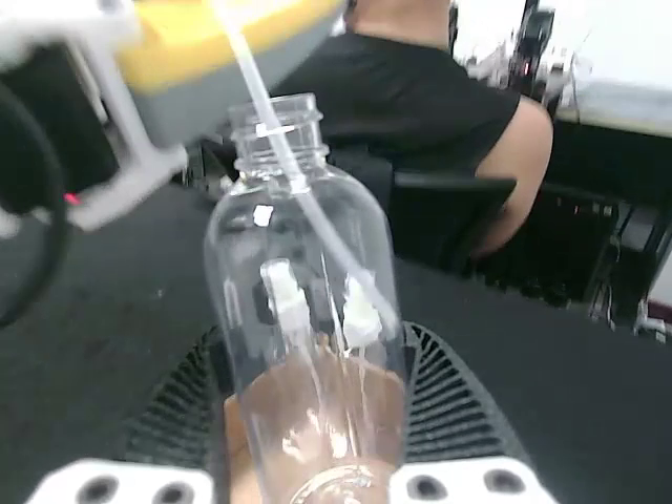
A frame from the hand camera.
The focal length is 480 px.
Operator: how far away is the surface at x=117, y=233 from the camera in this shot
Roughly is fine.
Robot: 0.57 meters
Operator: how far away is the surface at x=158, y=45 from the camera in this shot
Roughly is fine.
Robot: 0.09 meters
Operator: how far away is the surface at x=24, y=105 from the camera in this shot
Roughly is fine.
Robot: 0.08 meters
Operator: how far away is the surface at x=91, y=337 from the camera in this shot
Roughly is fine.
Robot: 0.42 meters
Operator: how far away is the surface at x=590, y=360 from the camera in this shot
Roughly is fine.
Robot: 0.41 meters
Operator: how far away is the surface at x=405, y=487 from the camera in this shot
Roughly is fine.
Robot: 0.08 meters
